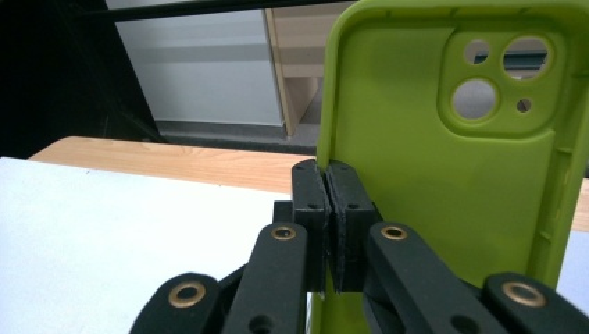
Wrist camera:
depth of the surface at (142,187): 0.367 meters.
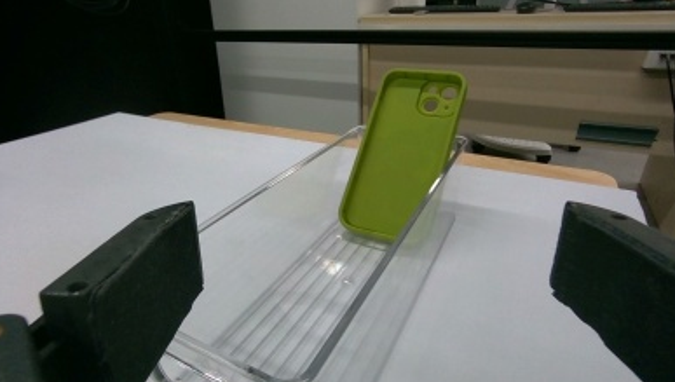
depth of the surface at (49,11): 1.265 meters.
